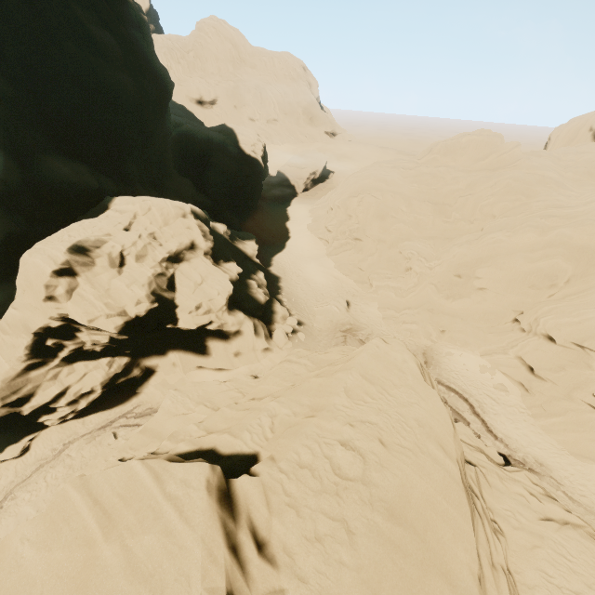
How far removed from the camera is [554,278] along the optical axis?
71.4ft

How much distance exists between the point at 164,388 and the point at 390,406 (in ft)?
61.3

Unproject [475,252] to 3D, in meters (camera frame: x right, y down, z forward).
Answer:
(15.48, -3.92, 25.86)

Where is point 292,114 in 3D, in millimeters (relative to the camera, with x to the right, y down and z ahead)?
(-1305, -46630, 75938)

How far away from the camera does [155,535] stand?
5.47m

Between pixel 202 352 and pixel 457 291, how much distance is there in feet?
75.6

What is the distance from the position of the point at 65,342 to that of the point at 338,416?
17312 millimetres

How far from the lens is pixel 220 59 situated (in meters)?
74.9

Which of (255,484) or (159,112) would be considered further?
(159,112)

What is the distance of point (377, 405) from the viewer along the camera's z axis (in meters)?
8.98

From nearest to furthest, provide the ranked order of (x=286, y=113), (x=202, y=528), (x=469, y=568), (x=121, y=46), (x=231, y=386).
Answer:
1. (x=202, y=528)
2. (x=469, y=568)
3. (x=231, y=386)
4. (x=121, y=46)
5. (x=286, y=113)

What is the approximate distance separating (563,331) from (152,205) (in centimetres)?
2939

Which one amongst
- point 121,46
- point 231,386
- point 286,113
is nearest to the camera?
point 231,386

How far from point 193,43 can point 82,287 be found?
3440 inches

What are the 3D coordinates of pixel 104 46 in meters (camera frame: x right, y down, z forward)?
(-17.16, -22.37, 26.47)

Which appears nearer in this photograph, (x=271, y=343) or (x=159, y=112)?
(x=271, y=343)

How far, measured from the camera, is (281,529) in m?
6.52

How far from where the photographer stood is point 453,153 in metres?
33.5

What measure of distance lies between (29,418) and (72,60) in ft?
92.5

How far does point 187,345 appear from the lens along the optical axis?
21.9m

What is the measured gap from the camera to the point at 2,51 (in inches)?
886

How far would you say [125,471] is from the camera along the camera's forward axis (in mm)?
6445
